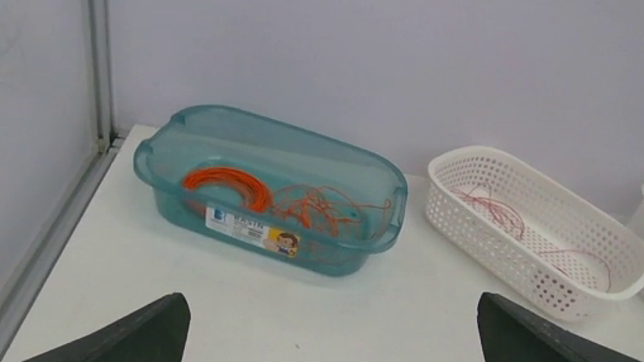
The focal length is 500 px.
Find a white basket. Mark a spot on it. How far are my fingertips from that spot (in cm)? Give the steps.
Where the fingertips would meet: at (331, 303), depth: about 14.9 cm
White basket: at (575, 262), depth: about 84.1 cm
Forward = object depth - fingertip depth = 84.1 - 14.9 = 69.2 cm
Right of the fingertips: about 40.7 cm
Down from the fingertips: about 1.1 cm
Distance = sqrt(forward^2 + right^2 + down^2) = sqrt(69.2^2 + 40.7^2 + 1.1^2) = 80.3 cm
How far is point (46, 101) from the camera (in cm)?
62.8
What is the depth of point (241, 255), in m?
0.671
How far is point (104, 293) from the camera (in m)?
0.573
